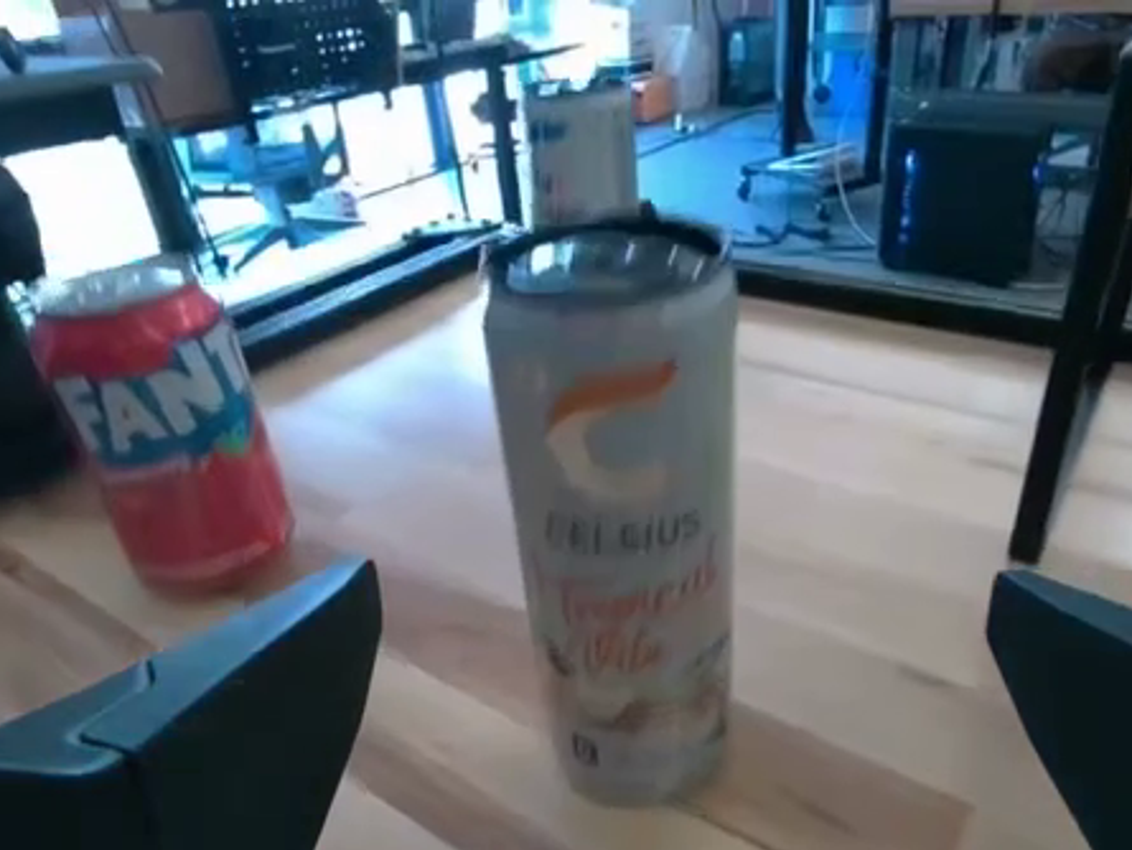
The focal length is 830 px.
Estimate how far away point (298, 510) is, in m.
0.382
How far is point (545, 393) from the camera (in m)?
0.166
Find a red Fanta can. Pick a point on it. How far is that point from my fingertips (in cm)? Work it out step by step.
Where the fingertips would meet: pixel (705, 598), depth ≈ 10.9 cm
Red Fanta can: pixel (166, 418), depth ≈ 29.0 cm
Ahead = object depth - fingertip depth = 29.0 - 10.9 = 18.1 cm
Right of the fingertips ≈ -17.2 cm
Down from the fingertips ≈ -3.2 cm
Total distance = sqrt(ahead^2 + right^2 + down^2) = sqrt(18.1^2 + (-17.2)^2 + (-3.2)^2) = 25.2 cm
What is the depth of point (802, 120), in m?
3.813
